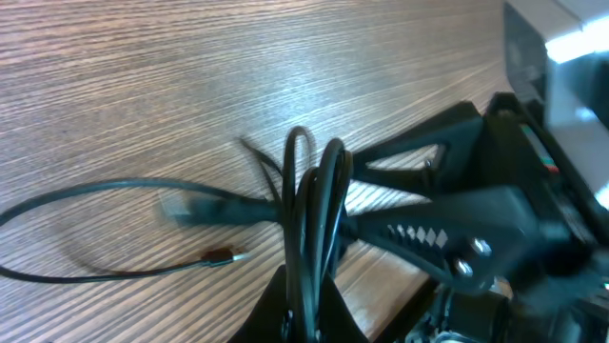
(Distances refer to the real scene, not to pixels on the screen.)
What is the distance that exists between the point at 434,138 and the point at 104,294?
0.714 feet

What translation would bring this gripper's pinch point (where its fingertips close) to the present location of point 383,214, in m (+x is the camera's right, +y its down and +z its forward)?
(0.038, -0.014, 0.050)

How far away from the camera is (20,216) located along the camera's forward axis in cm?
16.6

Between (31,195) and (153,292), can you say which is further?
(153,292)

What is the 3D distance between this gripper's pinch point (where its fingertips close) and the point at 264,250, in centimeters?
17.0

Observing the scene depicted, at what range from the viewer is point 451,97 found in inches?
16.89

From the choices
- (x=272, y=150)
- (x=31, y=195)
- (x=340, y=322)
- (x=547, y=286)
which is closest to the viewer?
(x=340, y=322)

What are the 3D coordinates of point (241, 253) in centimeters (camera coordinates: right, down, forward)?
(-5.1, 6.5, 24.6)

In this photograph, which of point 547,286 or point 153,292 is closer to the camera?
point 547,286

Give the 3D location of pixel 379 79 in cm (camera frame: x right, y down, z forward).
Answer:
(8.1, -10.2, 33.7)

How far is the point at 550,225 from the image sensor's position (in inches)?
4.64

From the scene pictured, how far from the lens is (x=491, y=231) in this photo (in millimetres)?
124

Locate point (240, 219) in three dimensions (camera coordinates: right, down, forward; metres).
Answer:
(-0.051, 0.037, 0.245)

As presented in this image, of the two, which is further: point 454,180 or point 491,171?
point 454,180

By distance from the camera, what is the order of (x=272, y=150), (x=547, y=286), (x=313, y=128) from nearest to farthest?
(x=547, y=286)
(x=272, y=150)
(x=313, y=128)

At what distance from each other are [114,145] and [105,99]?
1.11 inches

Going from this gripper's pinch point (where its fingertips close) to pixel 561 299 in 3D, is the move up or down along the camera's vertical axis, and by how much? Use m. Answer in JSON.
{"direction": "down", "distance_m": 0.021}

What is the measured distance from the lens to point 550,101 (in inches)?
4.53

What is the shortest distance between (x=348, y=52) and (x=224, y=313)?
26.2 centimetres

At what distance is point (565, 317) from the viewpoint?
11.39 inches

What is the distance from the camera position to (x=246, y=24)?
24.1cm

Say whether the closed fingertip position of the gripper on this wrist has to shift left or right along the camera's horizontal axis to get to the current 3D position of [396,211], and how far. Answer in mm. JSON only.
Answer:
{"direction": "right", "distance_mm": 43}

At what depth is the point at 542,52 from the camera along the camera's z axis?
0.106 meters

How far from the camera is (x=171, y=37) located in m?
0.208

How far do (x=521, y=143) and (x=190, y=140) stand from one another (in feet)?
0.646

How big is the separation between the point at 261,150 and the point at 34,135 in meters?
0.142

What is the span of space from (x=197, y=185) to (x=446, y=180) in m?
0.167
